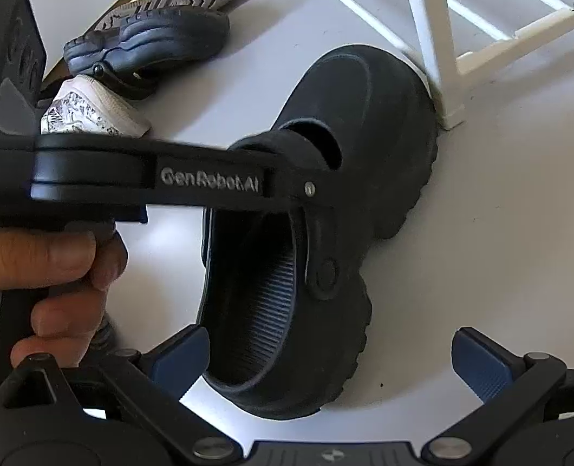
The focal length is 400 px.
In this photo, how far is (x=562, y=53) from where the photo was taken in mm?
252

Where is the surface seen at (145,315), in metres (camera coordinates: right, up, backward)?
(-0.146, -0.083, -0.388)

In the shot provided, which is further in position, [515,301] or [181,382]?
[515,301]

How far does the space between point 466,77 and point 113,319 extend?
411 mm

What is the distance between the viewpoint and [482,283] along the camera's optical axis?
0.24m

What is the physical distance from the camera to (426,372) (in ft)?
0.79

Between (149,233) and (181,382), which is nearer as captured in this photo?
(181,382)

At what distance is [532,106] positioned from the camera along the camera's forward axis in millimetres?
254

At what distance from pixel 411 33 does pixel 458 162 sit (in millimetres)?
161

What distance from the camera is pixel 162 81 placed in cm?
54.0

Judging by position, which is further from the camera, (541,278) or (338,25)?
(338,25)

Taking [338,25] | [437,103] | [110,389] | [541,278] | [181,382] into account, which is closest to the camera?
[110,389]

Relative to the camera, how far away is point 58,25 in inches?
22.45

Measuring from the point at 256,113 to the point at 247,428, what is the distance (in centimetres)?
30.1

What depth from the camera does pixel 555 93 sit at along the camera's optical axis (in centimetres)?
24.7

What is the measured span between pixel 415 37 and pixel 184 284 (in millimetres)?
325

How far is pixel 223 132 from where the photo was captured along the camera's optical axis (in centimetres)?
42.3

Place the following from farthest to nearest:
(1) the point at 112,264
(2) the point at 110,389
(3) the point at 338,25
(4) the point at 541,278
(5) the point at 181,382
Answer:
(3) the point at 338,25, (4) the point at 541,278, (1) the point at 112,264, (5) the point at 181,382, (2) the point at 110,389

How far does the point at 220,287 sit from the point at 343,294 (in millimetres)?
72

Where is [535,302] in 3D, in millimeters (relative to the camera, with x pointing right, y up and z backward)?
(156, -44, -216)

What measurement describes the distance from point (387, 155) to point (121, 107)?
1.114 ft

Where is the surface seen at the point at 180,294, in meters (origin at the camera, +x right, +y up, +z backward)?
(-0.103, -0.058, -0.374)

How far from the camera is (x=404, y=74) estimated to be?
23.9 centimetres
